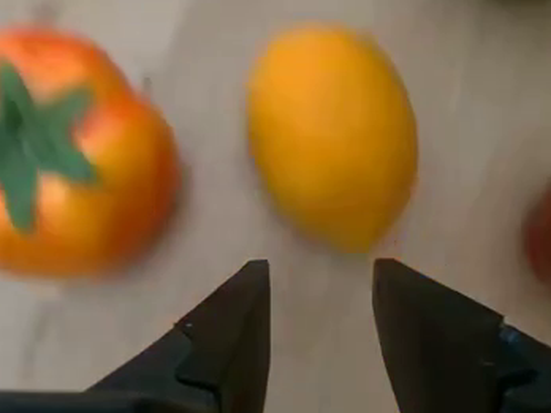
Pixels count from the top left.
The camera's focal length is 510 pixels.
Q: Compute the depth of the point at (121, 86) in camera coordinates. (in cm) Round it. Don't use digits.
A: Sixteen centimetres.
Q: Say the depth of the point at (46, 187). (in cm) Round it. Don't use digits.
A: Fourteen centimetres.
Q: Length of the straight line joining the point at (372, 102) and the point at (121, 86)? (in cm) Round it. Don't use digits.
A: Eight centimetres.
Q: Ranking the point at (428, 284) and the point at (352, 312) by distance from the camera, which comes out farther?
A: The point at (352, 312).
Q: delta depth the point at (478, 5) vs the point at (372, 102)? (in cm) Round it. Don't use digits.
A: Six centimetres.
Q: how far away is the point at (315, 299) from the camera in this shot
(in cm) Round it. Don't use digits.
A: Twenty centimetres.
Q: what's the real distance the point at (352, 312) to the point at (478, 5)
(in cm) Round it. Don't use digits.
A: Fourteen centimetres.
